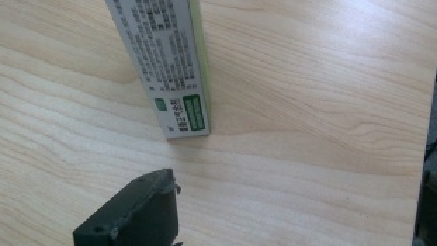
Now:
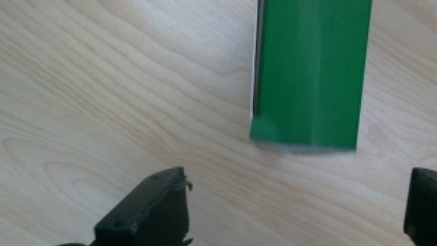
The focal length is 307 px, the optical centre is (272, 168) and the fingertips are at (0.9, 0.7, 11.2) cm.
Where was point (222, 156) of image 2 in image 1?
[129, 159]
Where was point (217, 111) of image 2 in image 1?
[120, 116]
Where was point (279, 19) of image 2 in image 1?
out of view
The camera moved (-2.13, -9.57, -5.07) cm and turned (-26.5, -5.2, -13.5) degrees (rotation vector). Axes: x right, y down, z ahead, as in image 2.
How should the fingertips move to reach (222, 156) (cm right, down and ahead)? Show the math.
Same point in image 1: (129, 159)
Lens distortion: small
Corrected for the turn = (129, 159) rotated by (26.5, 5.2, 13.5) degrees = (167, -28)
Parallax in y = -28 − 156 = -184 px
Pixels from centre = -28 − 168 = -196 px
Depth = (focal length × move down − pixels from centre × move ahead) / parallax = (307 × (-9.57) − (-196) × (-5.07)) / (-184) = (-2937.99 − 993.72) / (-184) = -3931.71 / (-184) = 21.4 cm
Right of the camera = (x − centre x) × depth / focal length = (222 − 272) × 21.4 / 307 = -3.5 cm
Down from the camera = (y − centre y) × depth / focal length = (156 − 168) × 21.4 / 307 = -0.8 cm
From the fingertips = (right, down, depth) − fingertips = (-3.5, -0.8, 21.4) − (0.9, 0.7, 11.2) = (-4.4, -1.5, 10.2) cm
Would the fingertips close on that exact spot? no
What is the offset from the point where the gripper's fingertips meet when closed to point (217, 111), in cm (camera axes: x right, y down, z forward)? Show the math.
Same point in image 1: (120, 116)
Lens distortion: small
Corrected for the turn = (120, 116) rotated by (26.5, 5.2, 13.5) degrees = (159, -90)
Parallax in y = -90 − 111 = -201 px
Pixels from centre = -90 − 168 = -258 px
Depth = (focal length × move down − pixels from centre × move ahead) / parallax = (307 × (-9.57) − (-258) × (-5.07)) / (-201) = (-2937.99 − 1308.06) / (-201) = -4246.05 / (-201) = 21.1 cm
Right of the camera = (x − centre x) × depth / focal length = (217 − 272) × 21.1 / 307 = -3.8 cm
Down from the camera = (y − centre y) × depth / focal length = (111 − 168) × 21.1 / 307 = -3.9 cm
From the fingertips = (right, down, depth) − fingertips = (-3.8, -3.9, 21.1) − (0.9, 0.7, 11.2) = (-4.7, -4.6, 9.9) cm
Would the fingertips close on that exact spot? no
